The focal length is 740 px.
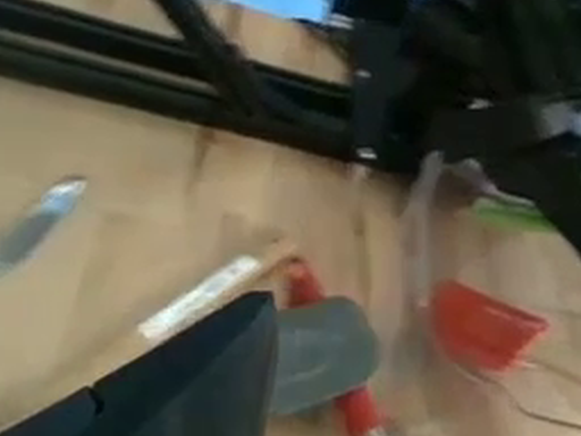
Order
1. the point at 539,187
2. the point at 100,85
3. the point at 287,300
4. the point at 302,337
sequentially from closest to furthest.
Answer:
the point at 539,187 → the point at 302,337 → the point at 287,300 → the point at 100,85

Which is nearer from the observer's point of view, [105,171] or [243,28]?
[105,171]

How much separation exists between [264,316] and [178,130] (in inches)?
18.47

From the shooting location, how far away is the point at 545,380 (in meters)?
0.481

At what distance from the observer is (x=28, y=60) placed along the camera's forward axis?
544 millimetres

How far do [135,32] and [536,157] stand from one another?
35.1cm

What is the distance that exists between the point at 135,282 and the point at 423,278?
194 mm

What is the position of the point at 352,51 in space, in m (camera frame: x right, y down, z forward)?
(0.058, -0.151, 0.660)

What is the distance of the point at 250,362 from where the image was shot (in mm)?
94

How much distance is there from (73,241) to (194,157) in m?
0.113

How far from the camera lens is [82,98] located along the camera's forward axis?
553 millimetres

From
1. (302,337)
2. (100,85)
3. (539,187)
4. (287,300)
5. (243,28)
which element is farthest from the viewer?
(243,28)

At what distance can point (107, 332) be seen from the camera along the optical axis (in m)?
0.426

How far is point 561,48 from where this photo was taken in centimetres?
34.7

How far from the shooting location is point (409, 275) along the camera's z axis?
516 millimetres

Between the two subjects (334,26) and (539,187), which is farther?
(334,26)

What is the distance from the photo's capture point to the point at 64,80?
0.549m

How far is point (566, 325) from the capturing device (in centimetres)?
52.4

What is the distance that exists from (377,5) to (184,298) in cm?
52.7

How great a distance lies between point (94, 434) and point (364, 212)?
487 mm

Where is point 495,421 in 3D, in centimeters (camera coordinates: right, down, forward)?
(12.9, 12.7, 44.9)

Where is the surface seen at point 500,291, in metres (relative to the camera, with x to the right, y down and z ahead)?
(0.156, 0.055, 0.531)

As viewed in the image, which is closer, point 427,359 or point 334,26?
point 427,359
